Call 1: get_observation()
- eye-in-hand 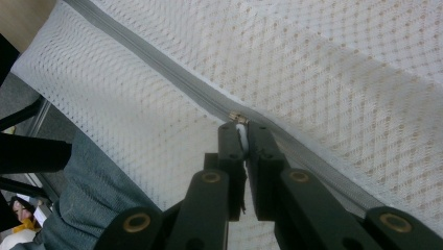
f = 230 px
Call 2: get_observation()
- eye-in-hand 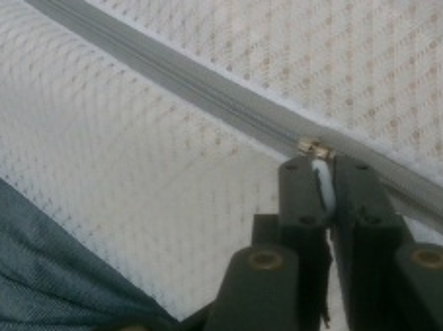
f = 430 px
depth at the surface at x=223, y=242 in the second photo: 17.5 cm
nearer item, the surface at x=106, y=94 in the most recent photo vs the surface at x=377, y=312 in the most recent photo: the surface at x=377, y=312 in the most recent photo
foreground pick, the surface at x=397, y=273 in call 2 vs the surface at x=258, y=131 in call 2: the surface at x=397, y=273 in call 2
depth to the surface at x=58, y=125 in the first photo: 108.6 cm
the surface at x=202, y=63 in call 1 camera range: 16.4 cm
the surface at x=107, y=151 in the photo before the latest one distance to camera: 18.9 cm
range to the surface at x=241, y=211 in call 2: 17.2 cm
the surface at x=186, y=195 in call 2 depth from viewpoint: 18.2 cm
